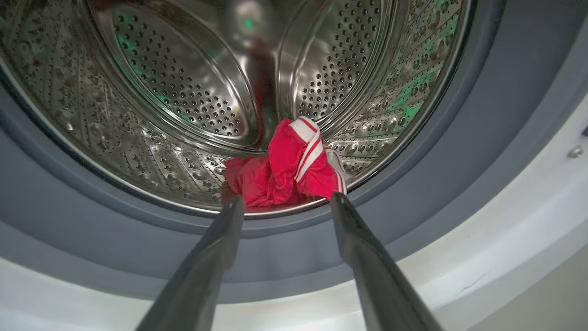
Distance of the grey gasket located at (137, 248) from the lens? 15.4 centimetres
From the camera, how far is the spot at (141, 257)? 15.0 centimetres
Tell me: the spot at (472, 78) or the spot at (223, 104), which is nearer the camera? the spot at (472, 78)
